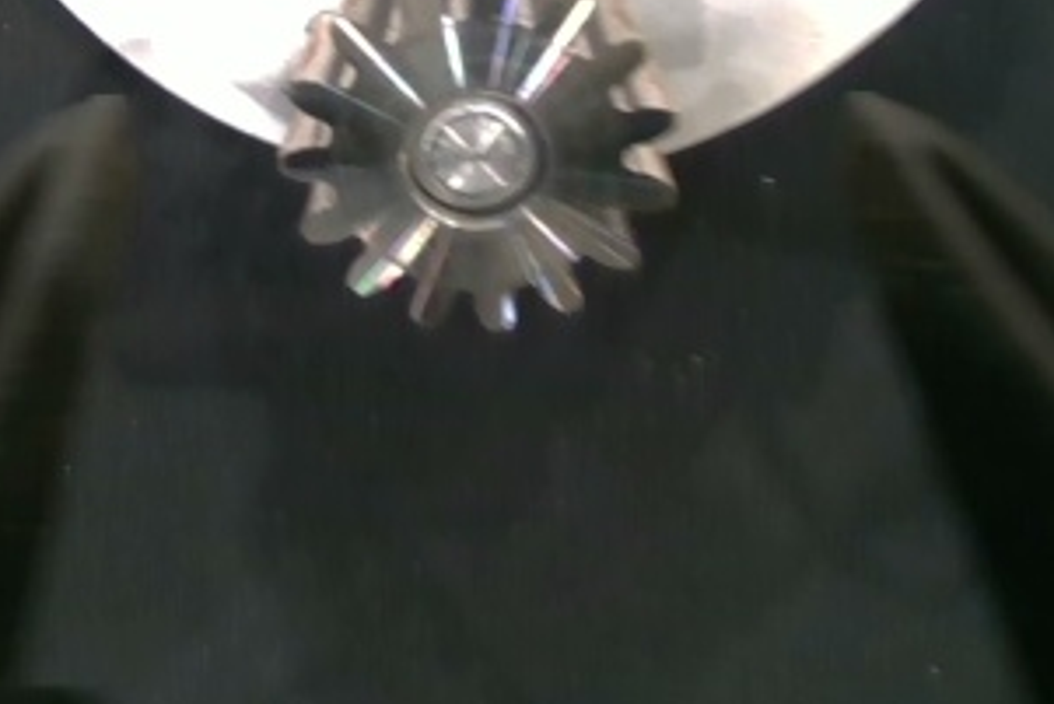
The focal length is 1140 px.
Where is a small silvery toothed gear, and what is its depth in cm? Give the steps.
Position in the image: (474, 89)
Edge pixels: (301, 182), (652, 71)
Size in pixels = √((652 - 301)² + (182 - 71)²) = 368 px
Physical size ≈ 3.7 cm
Distance from the camera = focal length · physical size / size in pixels = 1140 · 3.7 / 368 = 11.5 cm
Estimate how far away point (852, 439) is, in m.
0.170
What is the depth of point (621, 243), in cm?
11.6
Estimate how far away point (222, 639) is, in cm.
19.7
